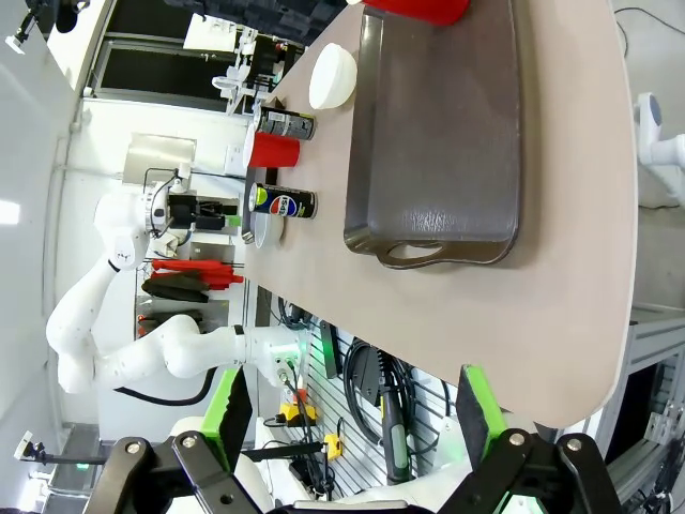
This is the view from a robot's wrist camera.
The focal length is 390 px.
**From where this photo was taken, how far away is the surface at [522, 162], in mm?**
277 millimeters or so.

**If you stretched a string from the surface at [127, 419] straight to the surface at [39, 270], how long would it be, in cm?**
Somewhere around 198.1 centimeters.

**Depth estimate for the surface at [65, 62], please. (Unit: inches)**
The camera is 126.0 inches from the surface at [65, 62].

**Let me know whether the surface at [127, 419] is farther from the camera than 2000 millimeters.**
Yes

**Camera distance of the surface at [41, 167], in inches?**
Looks like 117.3 inches.

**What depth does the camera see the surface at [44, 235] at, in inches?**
127.4 inches from the camera.

